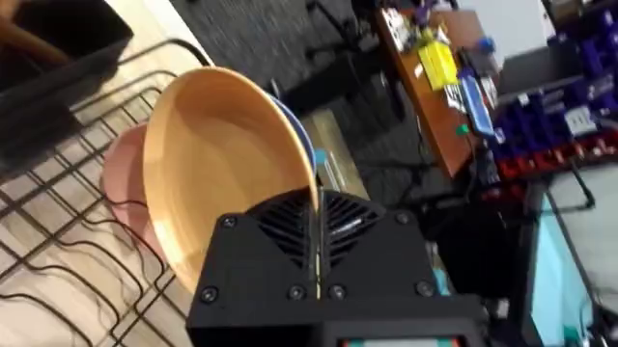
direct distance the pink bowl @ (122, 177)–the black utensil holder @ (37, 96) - 11 cm
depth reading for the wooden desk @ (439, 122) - 135 cm
